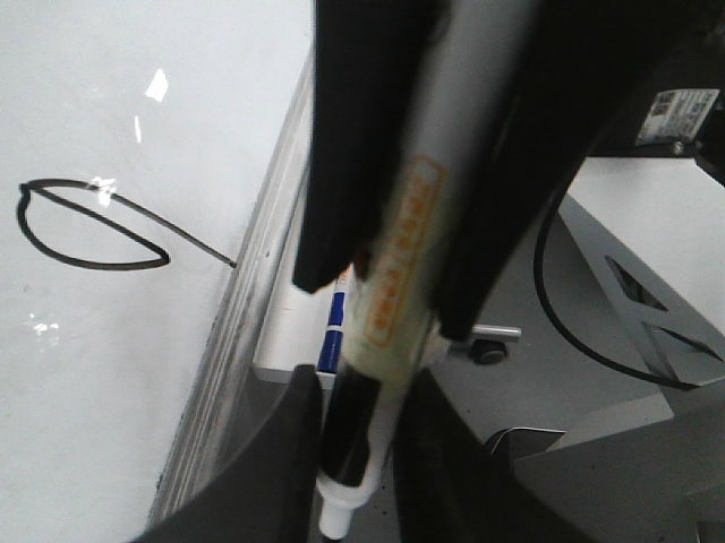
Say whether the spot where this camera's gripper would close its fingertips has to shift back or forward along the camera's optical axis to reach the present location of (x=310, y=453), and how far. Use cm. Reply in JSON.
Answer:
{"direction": "back", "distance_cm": 3.6}

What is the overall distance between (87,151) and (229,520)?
19.1 centimetres

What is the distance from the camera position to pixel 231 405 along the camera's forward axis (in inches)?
8.62

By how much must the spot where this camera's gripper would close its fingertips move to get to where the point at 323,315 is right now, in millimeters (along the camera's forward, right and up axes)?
(138, -18, 3)

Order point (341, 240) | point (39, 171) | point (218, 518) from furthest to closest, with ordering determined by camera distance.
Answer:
1. point (39, 171)
2. point (341, 240)
3. point (218, 518)

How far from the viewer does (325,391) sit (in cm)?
10.5

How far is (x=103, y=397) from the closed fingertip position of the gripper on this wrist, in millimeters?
116

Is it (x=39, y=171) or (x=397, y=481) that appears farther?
(x=39, y=171)

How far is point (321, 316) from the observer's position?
253 millimetres

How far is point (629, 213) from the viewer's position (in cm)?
40.3

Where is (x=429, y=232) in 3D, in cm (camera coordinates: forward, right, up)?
(8.6, 1.0, 0.3)

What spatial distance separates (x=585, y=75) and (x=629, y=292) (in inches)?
15.93

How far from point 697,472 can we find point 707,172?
10.28 inches

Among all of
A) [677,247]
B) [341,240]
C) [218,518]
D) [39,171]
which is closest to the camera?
[218,518]

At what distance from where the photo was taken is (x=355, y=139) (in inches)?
3.27

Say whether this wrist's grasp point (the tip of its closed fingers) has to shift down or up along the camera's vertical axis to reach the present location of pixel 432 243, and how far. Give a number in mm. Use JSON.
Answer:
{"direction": "up", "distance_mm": 34}

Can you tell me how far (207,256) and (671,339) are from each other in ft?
1.22

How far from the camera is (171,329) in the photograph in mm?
216

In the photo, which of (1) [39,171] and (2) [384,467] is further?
(1) [39,171]

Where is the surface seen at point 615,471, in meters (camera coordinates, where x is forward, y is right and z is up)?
(0.594, 0.266, -0.234)

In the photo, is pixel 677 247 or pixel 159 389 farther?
pixel 677 247

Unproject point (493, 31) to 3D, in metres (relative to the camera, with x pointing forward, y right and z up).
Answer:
(0.074, 0.017, 0.029)

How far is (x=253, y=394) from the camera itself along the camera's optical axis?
0.23 meters

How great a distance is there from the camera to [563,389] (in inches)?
43.86

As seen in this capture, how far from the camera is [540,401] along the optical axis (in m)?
1.10

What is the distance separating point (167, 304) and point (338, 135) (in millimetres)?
157

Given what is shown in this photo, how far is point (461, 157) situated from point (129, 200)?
0.579 feet
